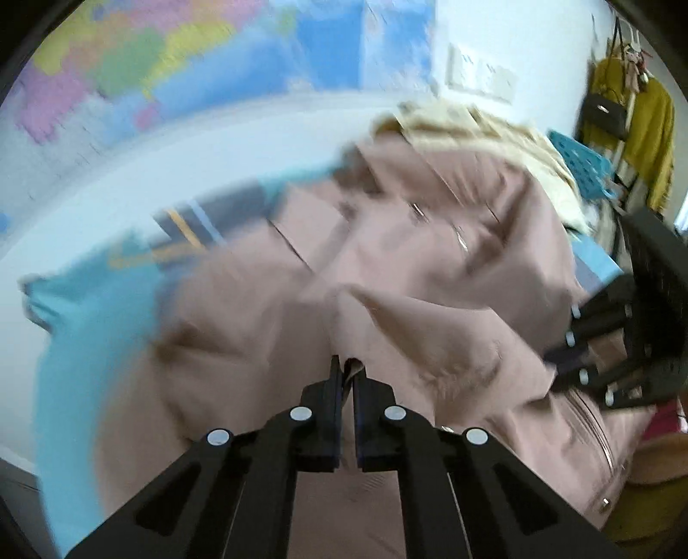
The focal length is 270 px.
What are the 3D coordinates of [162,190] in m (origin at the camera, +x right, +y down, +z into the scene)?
(-0.230, -0.139, 0.259)

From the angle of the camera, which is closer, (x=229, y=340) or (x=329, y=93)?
(x=229, y=340)

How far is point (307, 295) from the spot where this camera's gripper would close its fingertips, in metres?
0.079

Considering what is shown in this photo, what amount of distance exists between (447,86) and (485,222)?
285 mm

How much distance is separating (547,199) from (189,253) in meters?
0.484

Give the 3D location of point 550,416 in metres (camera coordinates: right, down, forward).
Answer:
(0.163, 0.092, 0.150)

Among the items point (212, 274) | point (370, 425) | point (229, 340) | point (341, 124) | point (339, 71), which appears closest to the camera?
point (370, 425)

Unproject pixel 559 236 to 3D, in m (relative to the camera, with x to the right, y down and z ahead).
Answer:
(0.265, -0.078, 0.244)

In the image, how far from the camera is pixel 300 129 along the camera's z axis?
30.2 centimetres

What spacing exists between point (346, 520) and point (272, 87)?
1.385 ft

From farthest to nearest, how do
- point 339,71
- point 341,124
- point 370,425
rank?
point 341,124 > point 339,71 > point 370,425

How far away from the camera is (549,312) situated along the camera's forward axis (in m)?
0.205

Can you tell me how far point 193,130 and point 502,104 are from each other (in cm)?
61.1

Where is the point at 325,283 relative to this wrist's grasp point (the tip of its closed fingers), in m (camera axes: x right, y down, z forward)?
(-0.014, -0.047, 0.070)

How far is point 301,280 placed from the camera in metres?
0.208

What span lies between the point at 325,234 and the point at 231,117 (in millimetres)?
197

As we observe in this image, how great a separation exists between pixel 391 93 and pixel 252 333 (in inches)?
15.34

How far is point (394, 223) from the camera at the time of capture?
27.8 centimetres

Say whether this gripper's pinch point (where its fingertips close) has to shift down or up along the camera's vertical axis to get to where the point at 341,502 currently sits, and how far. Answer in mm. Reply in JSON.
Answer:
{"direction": "down", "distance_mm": 90}

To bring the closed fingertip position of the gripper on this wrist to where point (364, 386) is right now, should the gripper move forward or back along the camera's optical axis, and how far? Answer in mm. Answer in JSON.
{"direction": "back", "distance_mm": 32}

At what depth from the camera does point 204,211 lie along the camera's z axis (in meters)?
0.300

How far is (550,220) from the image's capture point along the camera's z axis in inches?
9.89

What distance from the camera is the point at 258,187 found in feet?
1.057

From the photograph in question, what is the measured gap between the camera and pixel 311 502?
0.129 m

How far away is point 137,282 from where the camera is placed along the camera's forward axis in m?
0.267

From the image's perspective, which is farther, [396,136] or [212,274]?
[396,136]

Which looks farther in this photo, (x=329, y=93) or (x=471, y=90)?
(x=471, y=90)
